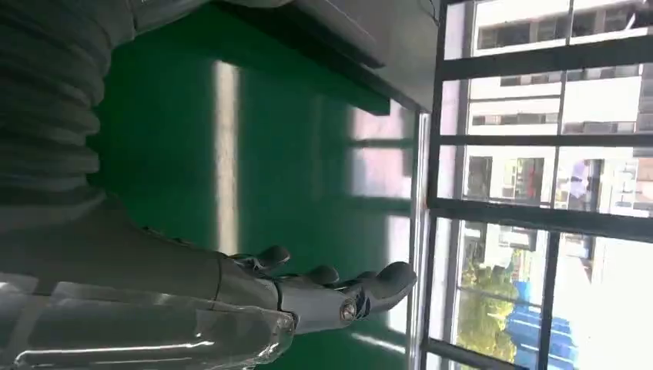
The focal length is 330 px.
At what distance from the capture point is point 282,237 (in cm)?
40.8

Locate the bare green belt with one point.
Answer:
(178, 153)

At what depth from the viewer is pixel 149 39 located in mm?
255

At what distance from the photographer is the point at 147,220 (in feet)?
0.869

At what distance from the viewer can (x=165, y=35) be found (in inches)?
10.45
